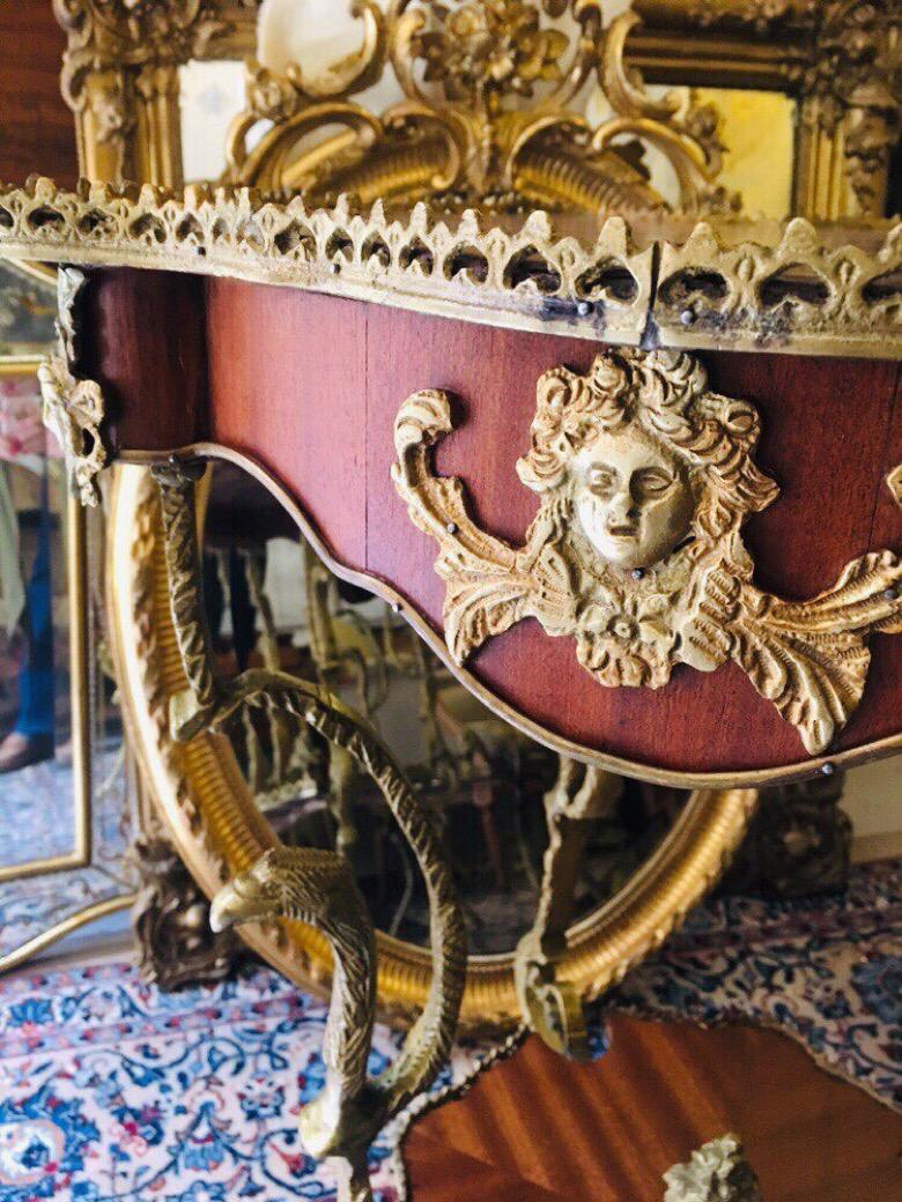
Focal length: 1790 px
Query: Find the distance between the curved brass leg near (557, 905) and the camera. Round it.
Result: about 1.4m
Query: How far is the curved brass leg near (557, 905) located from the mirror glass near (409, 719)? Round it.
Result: about 0.2m
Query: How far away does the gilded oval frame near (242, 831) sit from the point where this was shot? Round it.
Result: about 1.4m
